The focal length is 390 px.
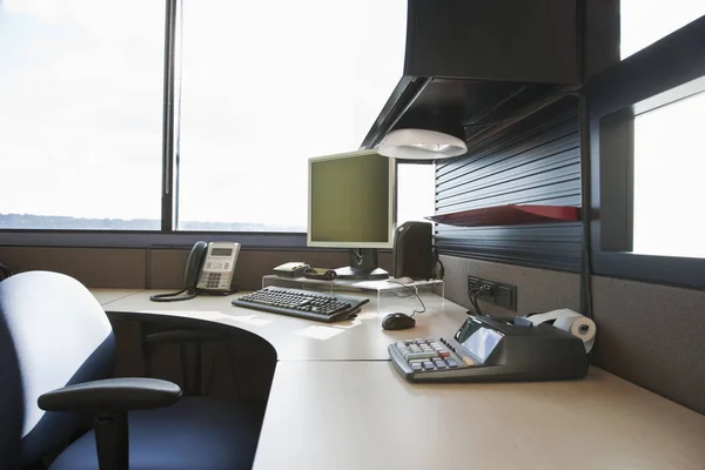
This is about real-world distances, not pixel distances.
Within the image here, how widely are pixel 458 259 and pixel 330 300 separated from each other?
0.52 m

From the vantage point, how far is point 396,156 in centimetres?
139

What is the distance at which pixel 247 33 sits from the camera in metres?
2.29

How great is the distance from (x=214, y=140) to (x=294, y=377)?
1831 mm

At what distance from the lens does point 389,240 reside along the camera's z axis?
1.54 metres

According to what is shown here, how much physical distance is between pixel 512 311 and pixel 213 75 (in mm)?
2029

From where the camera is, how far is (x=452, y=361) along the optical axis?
737 millimetres

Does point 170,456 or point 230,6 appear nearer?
point 170,456

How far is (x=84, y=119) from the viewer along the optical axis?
7.12 ft

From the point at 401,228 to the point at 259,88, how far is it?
134 centimetres

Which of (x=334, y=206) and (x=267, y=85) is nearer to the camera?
(x=334, y=206)

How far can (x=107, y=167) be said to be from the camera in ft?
7.11

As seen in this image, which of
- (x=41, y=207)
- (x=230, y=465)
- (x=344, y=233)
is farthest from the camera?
(x=41, y=207)

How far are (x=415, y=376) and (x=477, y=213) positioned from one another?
0.45 metres

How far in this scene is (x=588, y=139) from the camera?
2.77 ft

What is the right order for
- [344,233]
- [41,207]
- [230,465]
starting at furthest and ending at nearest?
[41,207] → [344,233] → [230,465]

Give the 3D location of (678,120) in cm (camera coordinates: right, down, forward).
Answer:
(61, -22, 74)

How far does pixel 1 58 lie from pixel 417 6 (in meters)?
2.56

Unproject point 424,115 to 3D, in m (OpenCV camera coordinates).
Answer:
(0.22, -0.36, 1.19)

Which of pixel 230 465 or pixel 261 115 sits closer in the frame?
pixel 230 465

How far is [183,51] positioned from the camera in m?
2.24

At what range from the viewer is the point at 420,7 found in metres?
0.83

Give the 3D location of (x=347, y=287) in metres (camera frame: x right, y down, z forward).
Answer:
(-0.02, 0.19, 1.46)
